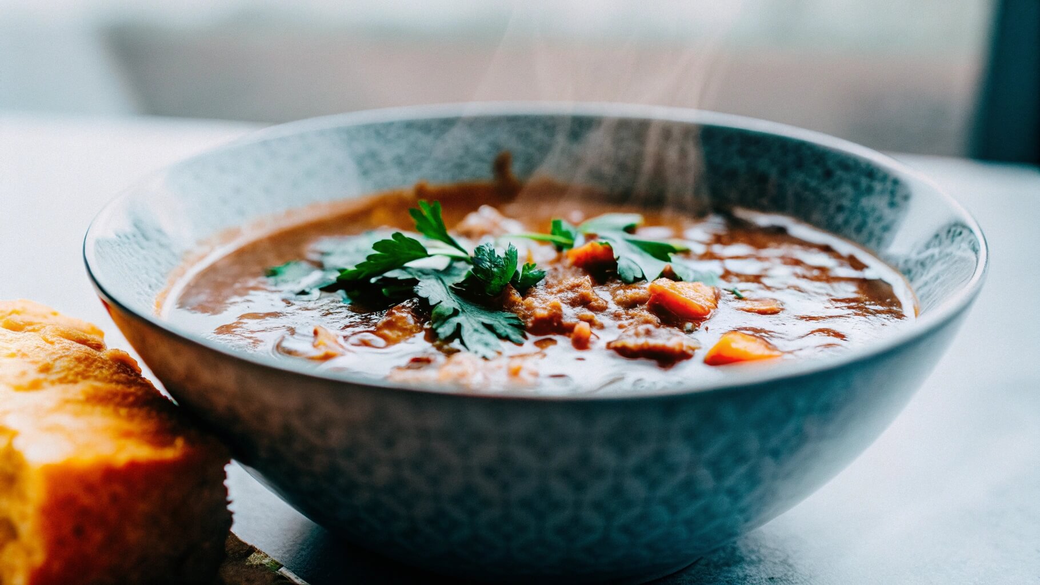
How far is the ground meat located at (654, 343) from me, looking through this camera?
8.6 in.
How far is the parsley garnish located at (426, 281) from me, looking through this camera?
9.4 in.
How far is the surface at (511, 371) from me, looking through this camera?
8.4 in.
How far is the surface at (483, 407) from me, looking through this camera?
6.6 in.
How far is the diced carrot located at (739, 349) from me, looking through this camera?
8.6 in.
